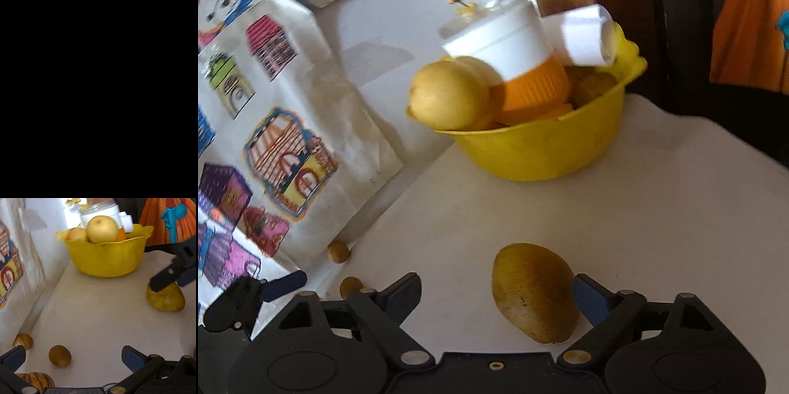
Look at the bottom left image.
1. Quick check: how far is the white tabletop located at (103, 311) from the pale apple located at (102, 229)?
Approximately 132 mm
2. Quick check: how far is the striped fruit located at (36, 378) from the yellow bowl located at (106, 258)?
Approximately 222 mm
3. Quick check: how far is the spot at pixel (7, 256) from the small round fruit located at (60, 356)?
Approximately 142 mm
